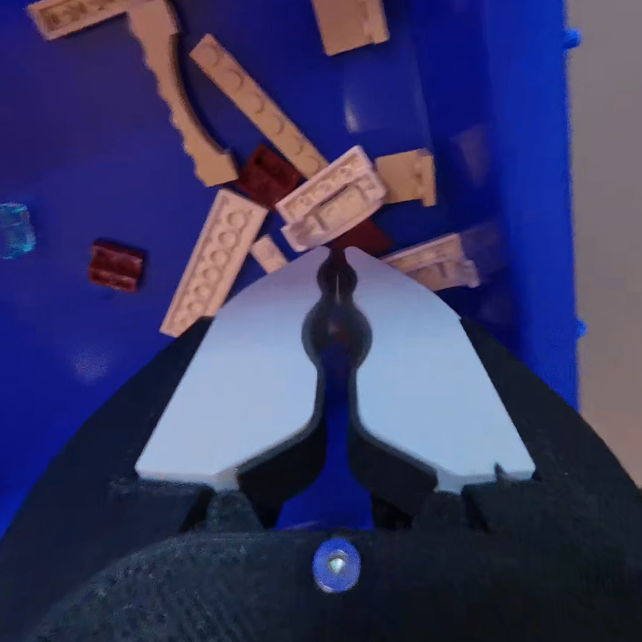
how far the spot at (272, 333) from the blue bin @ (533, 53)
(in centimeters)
approximately 7.7cm
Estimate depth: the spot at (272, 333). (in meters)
approximately 0.092m
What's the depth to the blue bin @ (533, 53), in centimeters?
approximately 7.4cm
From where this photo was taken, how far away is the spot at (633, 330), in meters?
approximately 0.175m
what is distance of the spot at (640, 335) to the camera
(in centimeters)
approximately 17.7cm
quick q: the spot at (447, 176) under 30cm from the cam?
yes
